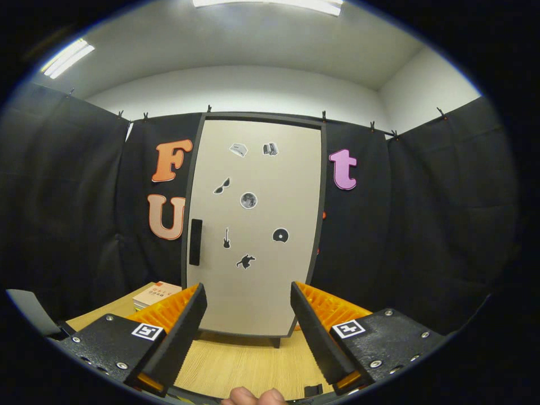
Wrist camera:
The span of the tall shoe cabinet from edge to edge is 30.6 centimetres.
The z-distance from the camera to the tall shoe cabinet is 38.7 centimetres.
Measured from the camera, the closer of the black vertical handle and the book is the black vertical handle.
Taking depth into account, the black vertical handle at (195, 241) and the book at (155, 295) are 53.3 centimetres apart.
